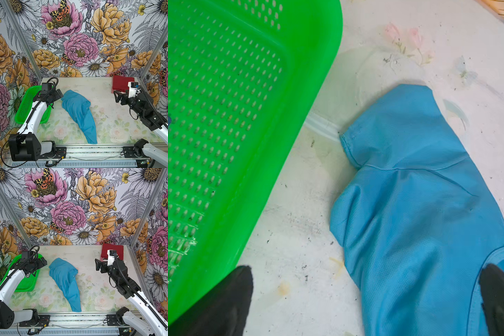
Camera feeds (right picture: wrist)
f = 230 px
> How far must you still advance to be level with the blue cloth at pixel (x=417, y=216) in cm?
About 15.9cm.
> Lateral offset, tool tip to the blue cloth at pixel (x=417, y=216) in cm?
Right: 6.5cm.
